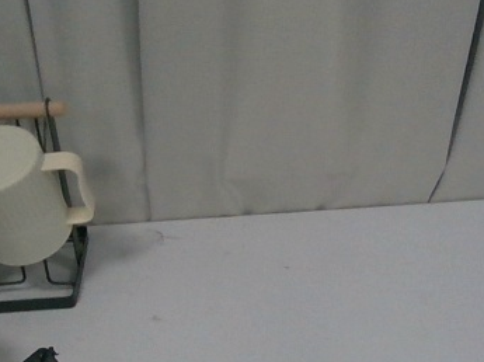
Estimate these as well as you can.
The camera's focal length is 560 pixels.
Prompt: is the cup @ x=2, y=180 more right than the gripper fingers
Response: no

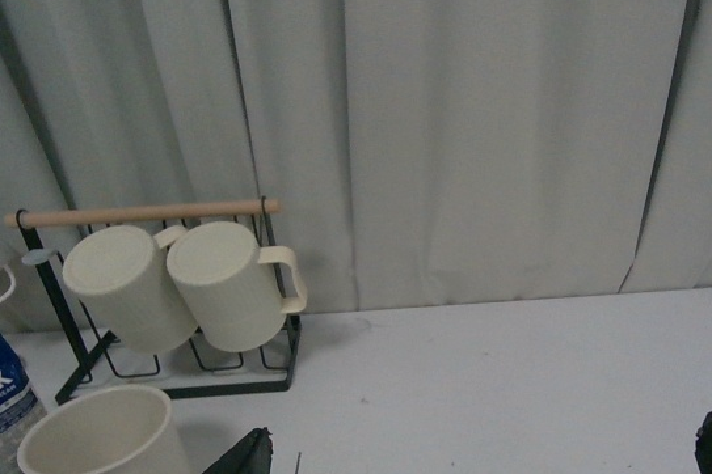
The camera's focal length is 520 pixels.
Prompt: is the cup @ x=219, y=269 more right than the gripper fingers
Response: no

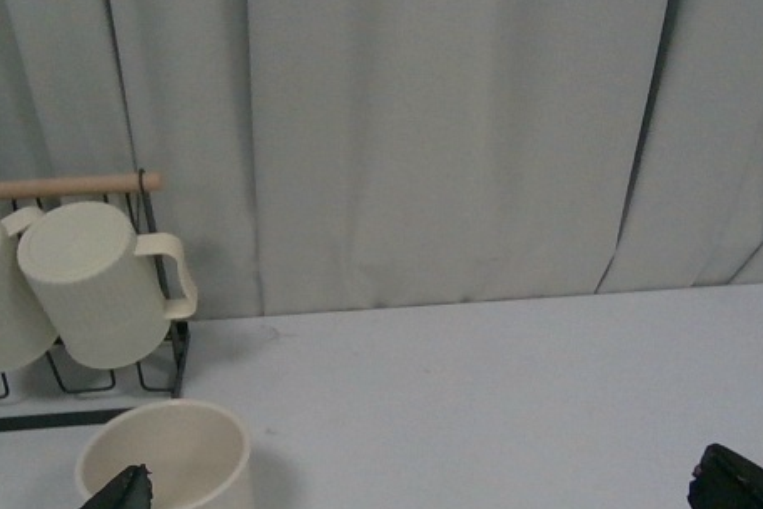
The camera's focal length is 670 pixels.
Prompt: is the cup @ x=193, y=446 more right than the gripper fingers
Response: no

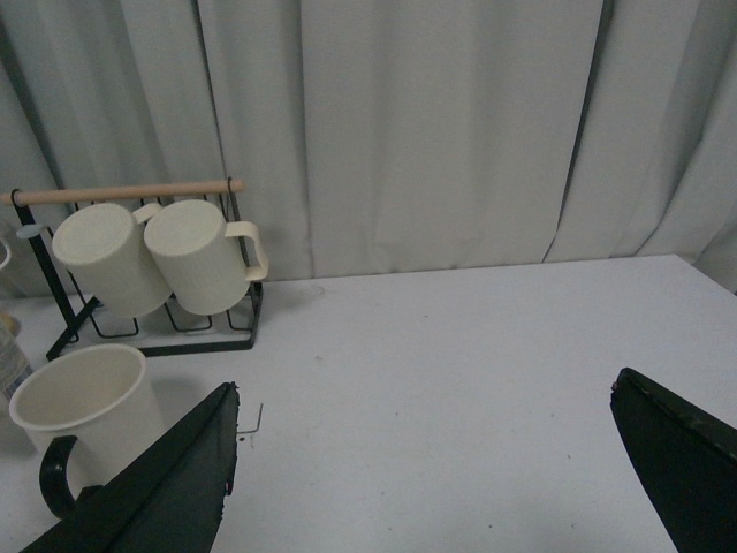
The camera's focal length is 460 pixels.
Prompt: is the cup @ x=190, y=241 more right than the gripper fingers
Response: no

